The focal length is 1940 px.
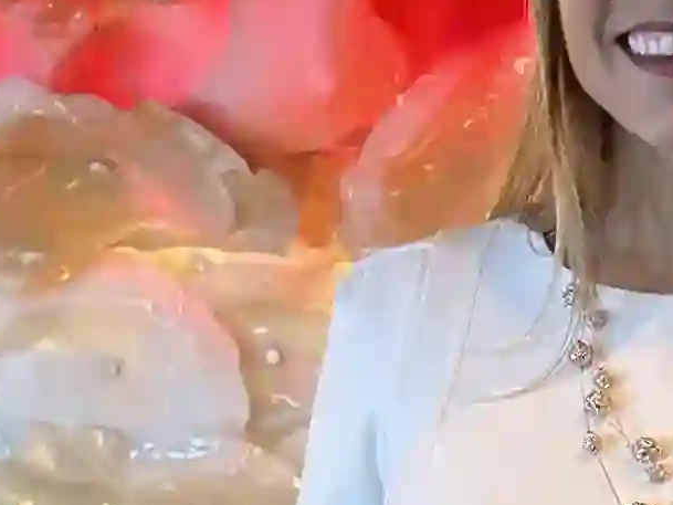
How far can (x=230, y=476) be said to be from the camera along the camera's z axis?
47.0 inches

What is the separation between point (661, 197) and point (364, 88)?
0.95ft

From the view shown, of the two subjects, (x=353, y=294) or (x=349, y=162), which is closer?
(x=353, y=294)

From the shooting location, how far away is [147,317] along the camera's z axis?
1152 millimetres

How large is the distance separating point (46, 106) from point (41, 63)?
2 cm

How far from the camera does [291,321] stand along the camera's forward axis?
3.78 feet

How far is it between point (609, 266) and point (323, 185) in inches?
13.6

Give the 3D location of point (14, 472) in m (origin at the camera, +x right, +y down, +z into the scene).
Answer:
(-0.21, 0.14, 1.24)

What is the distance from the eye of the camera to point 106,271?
1151 mm

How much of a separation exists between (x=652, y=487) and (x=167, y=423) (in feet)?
1.69

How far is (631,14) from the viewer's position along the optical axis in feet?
2.30

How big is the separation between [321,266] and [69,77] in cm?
21

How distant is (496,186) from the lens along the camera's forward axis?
105cm

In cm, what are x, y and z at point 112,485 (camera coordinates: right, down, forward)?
(-14, 15, 122)

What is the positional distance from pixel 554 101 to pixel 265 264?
14.6 inches

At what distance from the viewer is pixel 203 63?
997mm

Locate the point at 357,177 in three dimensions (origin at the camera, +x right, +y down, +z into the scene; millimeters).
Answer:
(12, -41, 1066)

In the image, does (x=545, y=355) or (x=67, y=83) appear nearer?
(x=545, y=355)

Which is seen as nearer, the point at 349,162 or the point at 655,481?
the point at 655,481

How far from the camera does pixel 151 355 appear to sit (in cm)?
116

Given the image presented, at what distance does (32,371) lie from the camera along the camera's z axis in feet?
3.92
